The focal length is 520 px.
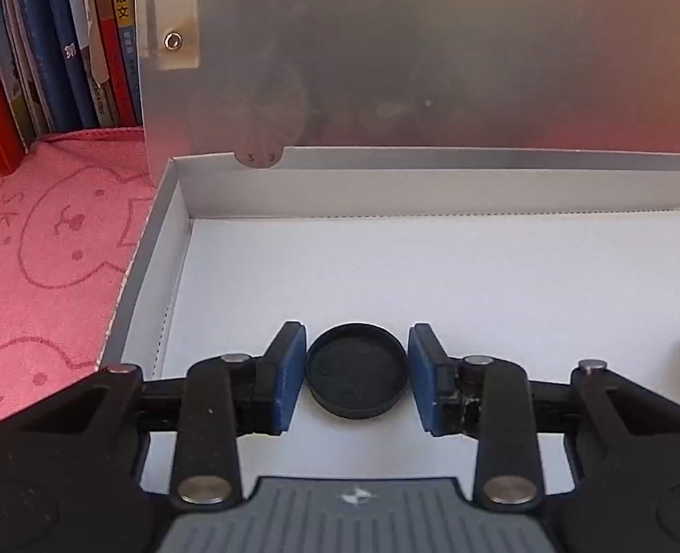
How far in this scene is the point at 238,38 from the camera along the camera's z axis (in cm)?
20.7

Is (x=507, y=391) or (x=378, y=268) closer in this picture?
(x=507, y=391)

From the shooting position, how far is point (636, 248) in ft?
0.674

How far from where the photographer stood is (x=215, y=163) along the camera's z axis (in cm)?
20.2

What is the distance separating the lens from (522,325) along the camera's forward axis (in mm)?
183

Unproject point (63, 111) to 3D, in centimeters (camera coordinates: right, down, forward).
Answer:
(-15.9, -8.9, 25.4)

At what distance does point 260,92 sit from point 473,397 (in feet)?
0.565

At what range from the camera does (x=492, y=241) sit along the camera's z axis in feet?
0.689

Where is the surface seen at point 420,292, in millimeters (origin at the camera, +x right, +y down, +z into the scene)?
(30, 6, 194)

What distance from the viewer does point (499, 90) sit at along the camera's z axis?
0.744 feet

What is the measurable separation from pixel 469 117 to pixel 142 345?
17.7 cm

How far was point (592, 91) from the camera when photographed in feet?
0.737

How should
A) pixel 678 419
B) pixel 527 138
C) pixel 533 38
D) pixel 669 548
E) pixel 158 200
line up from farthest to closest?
pixel 527 138
pixel 533 38
pixel 158 200
pixel 678 419
pixel 669 548

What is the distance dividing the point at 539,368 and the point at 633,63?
164mm

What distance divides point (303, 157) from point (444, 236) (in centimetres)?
6.6

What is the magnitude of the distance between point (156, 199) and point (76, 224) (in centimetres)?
6.7

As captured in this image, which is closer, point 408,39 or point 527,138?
point 408,39

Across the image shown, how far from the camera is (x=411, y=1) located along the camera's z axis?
0.666 ft

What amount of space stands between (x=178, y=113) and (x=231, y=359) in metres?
0.152

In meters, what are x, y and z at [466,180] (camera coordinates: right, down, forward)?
(0.053, -0.040, 0.209)

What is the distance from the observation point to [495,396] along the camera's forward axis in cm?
9.0

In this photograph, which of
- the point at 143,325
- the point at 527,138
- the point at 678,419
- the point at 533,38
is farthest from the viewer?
the point at 527,138

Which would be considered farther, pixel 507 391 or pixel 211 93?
pixel 211 93
